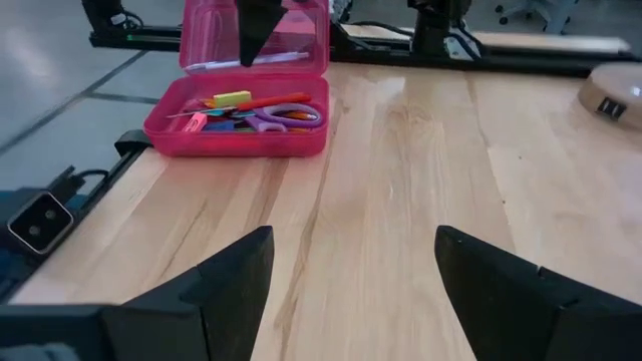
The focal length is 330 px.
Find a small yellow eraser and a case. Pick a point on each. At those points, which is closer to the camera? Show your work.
Small yellow eraser: pixel (228, 99), depth ≈ 43.4 cm
Case: pixel (299, 38), depth ≈ 48.8 cm
Comparison: 43.4 < 48.8
Answer: small yellow eraser
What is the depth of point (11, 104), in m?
2.046
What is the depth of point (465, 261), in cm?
8.7
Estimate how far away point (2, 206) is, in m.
0.267
